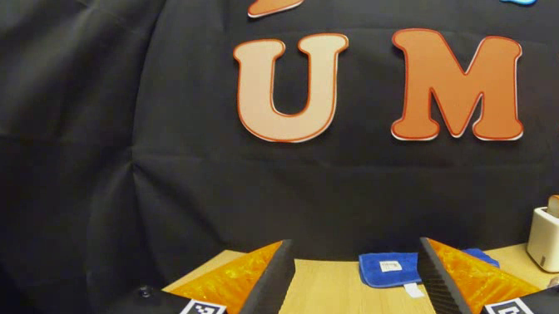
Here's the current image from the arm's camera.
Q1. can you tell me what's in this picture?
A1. a gripper's two fingers reach over a light wooden table with a folded blue cloth and a white object at the right edge, in front of a black fabric backdrop with big letters on it.

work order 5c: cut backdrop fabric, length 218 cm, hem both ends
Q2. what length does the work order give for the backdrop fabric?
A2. 218 cm

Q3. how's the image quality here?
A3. fairly clear, a bit soft

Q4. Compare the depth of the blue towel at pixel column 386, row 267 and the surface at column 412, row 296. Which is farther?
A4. The blue towel at pixel column 386, row 267 is further away.

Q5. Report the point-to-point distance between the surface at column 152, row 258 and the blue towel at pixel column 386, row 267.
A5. I'd say 692 mm.

